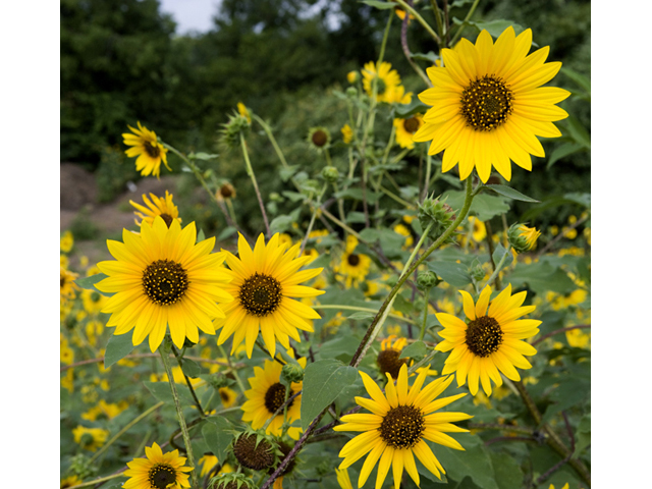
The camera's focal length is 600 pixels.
[INFO] the yellow sunflower at 492,104 span across: 0.09 meters.
[INFO] the dark brown flower center at 486,103 - width: 0.03 meters.
